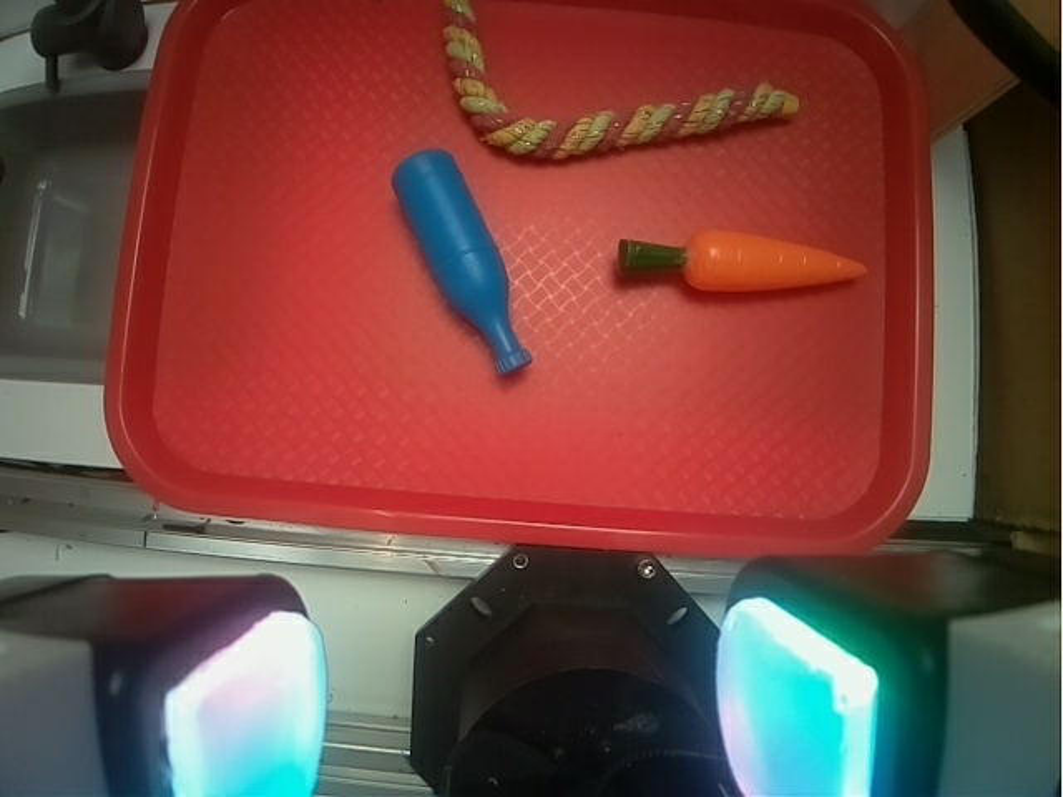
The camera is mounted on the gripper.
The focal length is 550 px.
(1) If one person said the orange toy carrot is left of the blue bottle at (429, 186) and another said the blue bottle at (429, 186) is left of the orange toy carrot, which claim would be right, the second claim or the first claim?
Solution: The second claim
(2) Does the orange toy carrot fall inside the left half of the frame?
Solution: No
